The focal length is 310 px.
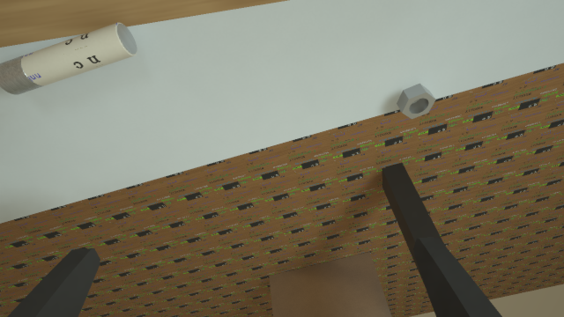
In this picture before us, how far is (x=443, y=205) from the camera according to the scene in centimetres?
182.6

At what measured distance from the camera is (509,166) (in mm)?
1612

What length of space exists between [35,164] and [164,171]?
55 millimetres

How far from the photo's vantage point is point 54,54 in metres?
0.10

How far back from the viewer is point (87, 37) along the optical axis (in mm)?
95

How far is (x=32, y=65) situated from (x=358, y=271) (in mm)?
2244

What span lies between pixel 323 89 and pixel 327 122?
19 millimetres

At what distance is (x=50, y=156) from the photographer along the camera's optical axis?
0.14 m

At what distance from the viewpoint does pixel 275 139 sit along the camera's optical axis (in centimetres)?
14.9

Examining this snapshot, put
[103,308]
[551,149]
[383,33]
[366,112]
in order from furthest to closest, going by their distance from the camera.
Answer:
1. [103,308]
2. [551,149]
3. [366,112]
4. [383,33]

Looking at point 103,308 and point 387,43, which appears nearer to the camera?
point 387,43

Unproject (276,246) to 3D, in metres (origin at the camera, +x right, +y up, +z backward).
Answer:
(-0.036, -0.551, -1.938)

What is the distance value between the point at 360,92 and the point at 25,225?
5.984 ft

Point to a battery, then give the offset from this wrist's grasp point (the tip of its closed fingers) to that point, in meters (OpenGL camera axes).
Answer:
(67, 59), offset (-0.058, 0.062, 0.011)

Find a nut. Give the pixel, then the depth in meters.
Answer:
(417,106), 0.142 meters

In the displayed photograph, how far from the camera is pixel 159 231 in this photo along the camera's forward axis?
1.63m

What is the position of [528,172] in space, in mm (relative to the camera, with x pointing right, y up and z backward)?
(1324, -73, -1674)

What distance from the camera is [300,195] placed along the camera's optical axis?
155.2 cm

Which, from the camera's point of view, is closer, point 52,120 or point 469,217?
point 52,120
